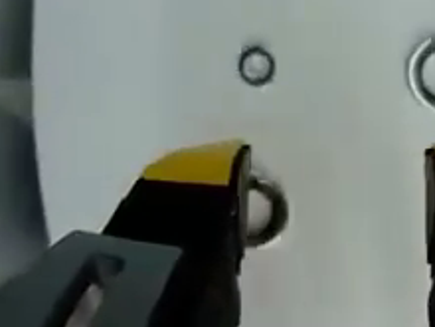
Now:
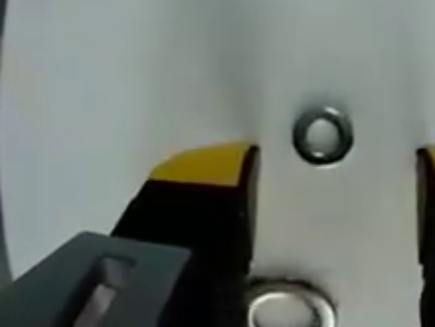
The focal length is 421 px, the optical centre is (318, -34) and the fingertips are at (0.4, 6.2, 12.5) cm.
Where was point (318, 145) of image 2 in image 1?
[254, 69]
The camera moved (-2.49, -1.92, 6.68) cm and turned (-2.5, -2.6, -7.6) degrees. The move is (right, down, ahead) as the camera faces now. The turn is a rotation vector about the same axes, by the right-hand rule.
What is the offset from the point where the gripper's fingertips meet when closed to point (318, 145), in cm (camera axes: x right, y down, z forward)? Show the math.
In image 1: (254, 69)
Lens distortion: too large to triangulate
Estimated depth ≈ 12.3 cm
Right of the camera ≈ 0.0 cm
Down from the camera ≈ 5.6 cm
From the fingertips = (right, down, depth) − fingertips = (0.0, 5.6, 12.3) − (0.4, 6.2, 12.5) = (-0.4, -0.6, -0.2) cm
Between the fingers? yes
